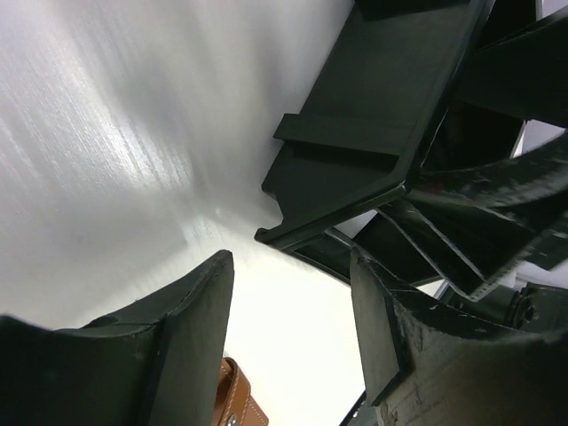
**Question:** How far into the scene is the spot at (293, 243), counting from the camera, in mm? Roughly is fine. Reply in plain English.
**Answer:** Roughly 155 millimeters.

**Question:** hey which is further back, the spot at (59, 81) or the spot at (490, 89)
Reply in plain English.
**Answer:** The spot at (490, 89) is farther.

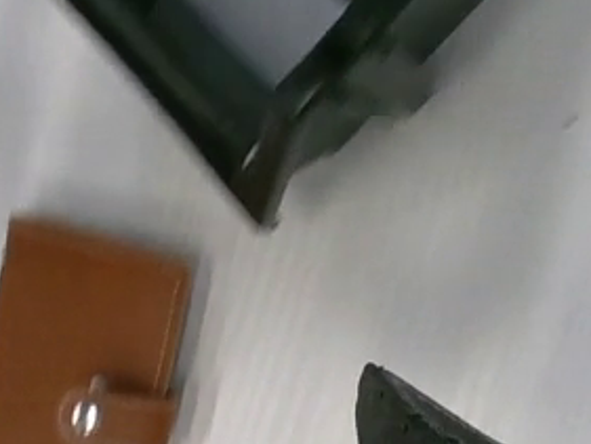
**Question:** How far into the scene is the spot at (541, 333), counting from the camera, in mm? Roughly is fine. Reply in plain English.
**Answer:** Roughly 243 millimeters.

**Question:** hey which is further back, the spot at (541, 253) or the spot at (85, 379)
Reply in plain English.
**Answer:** The spot at (85, 379) is farther.

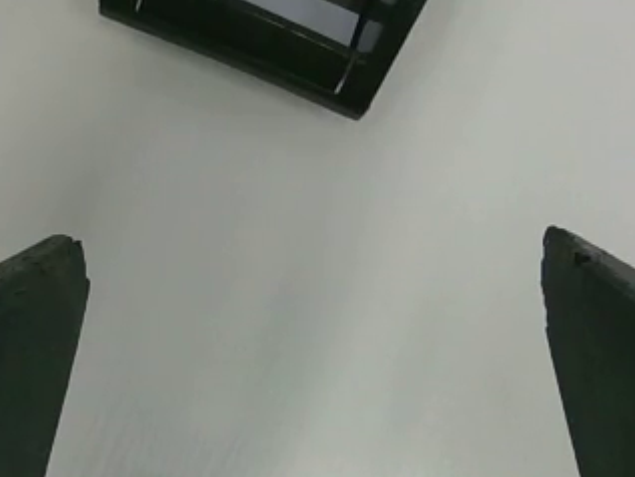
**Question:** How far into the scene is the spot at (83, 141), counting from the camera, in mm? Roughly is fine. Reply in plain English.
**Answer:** Roughly 327 millimeters.

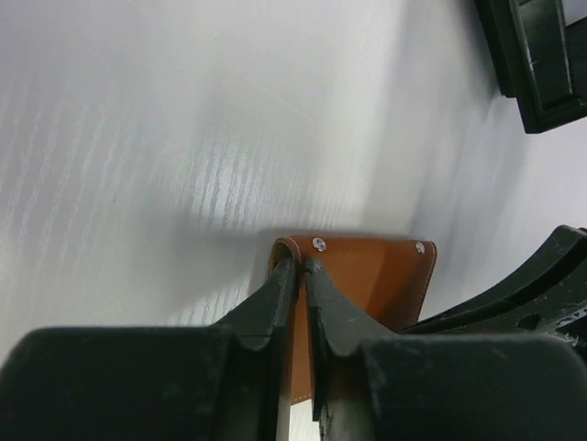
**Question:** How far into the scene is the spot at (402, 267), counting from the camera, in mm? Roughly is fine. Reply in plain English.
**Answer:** Roughly 189 millimeters.

